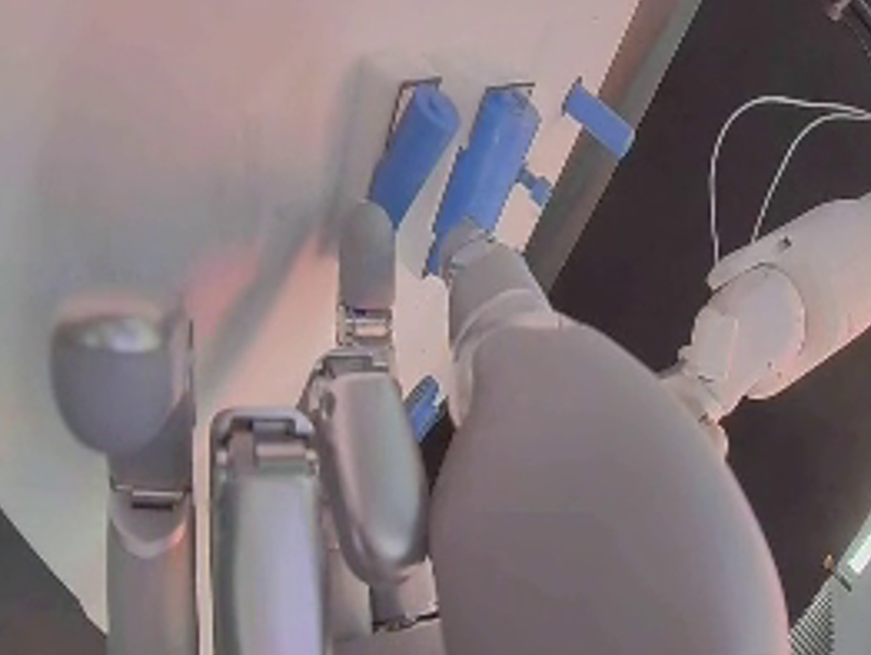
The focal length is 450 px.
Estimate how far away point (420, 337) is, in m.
0.281
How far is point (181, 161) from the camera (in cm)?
7.8
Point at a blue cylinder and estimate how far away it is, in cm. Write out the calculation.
Pixel: (490, 161)
Endpoints: (452, 169), (507, 191)
Apparent span = √((507 - 452)² + (191 - 169)²) = 59 px
Real span ≈ 2.0 cm
Distance = focal length · real span / apparent span = 450 · 2.0 / 59 = 15.3 cm
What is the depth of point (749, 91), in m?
0.594
